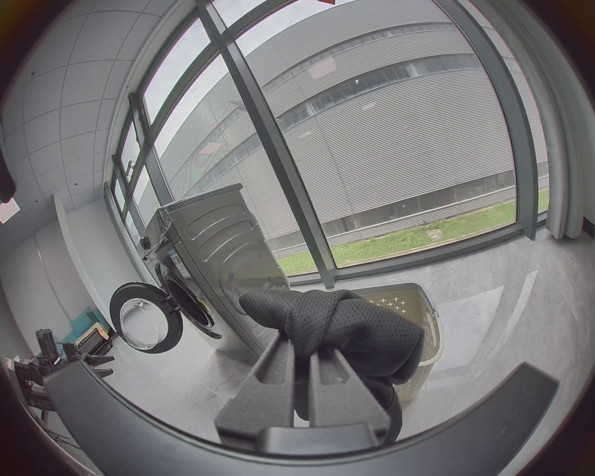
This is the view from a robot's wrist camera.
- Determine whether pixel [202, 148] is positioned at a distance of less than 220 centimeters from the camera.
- Yes.
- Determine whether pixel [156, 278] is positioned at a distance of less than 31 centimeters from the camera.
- No.
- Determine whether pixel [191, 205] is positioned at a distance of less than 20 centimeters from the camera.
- No.
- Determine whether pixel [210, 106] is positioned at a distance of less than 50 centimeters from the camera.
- No.
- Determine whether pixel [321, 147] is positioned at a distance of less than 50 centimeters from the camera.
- No.
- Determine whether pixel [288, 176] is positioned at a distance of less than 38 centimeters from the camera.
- No.
